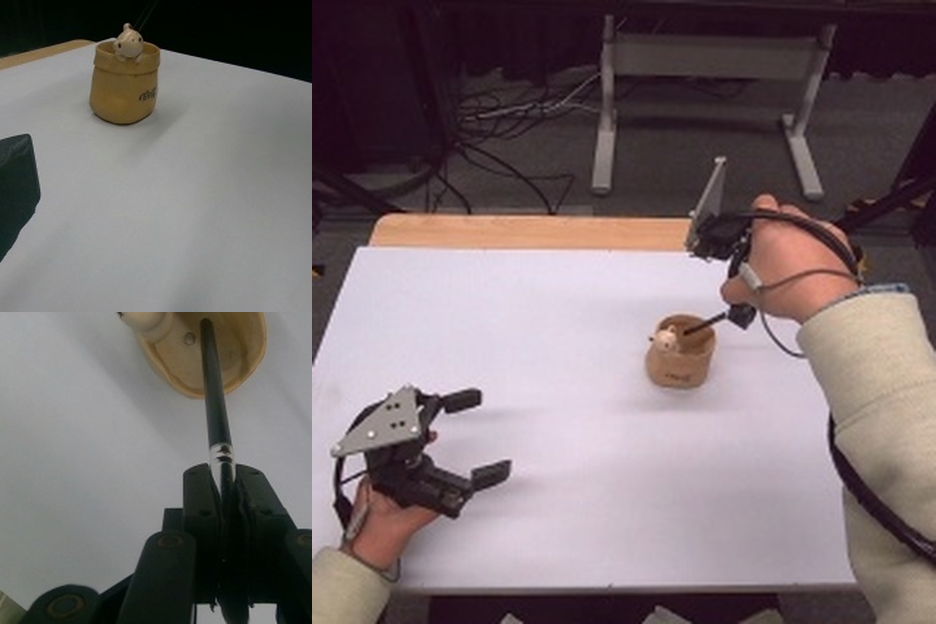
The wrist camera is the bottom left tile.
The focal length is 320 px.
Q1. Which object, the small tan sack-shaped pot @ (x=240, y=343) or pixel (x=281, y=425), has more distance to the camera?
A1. Pixel (x=281, y=425).

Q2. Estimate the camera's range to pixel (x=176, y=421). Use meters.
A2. 0.264 m.

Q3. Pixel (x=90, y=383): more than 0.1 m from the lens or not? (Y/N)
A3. Y.

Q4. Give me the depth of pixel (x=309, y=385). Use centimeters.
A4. 25.2 cm.

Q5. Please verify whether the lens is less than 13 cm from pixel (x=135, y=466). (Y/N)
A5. N.

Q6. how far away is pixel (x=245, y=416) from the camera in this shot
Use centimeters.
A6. 26.1 cm.

